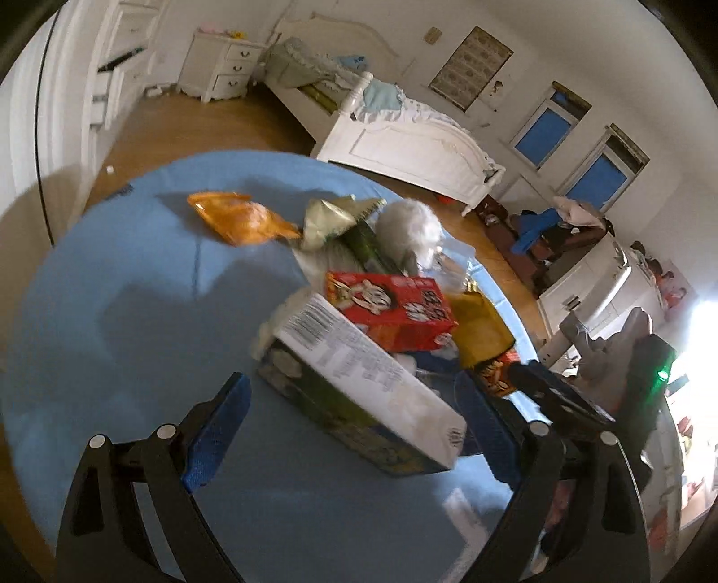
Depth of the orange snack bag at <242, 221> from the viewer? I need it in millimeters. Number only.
197
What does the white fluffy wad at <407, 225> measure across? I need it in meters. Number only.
0.061
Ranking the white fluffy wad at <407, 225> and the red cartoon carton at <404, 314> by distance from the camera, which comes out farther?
white fluffy wad
